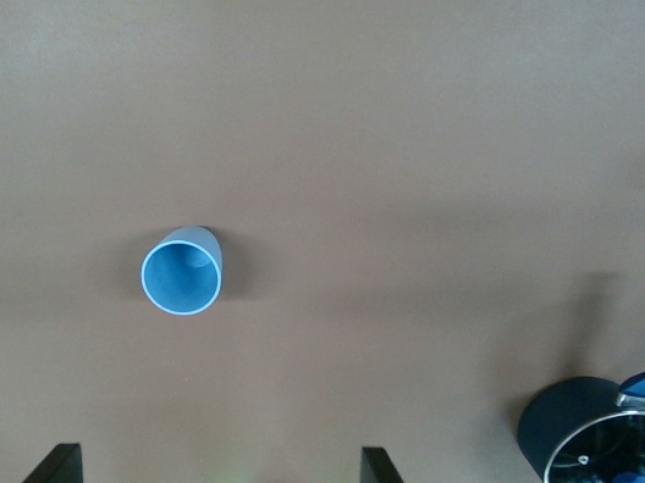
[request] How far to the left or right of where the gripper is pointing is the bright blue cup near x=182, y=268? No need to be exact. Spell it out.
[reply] left: seven centimetres
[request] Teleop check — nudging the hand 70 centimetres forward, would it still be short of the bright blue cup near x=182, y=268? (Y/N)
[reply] N
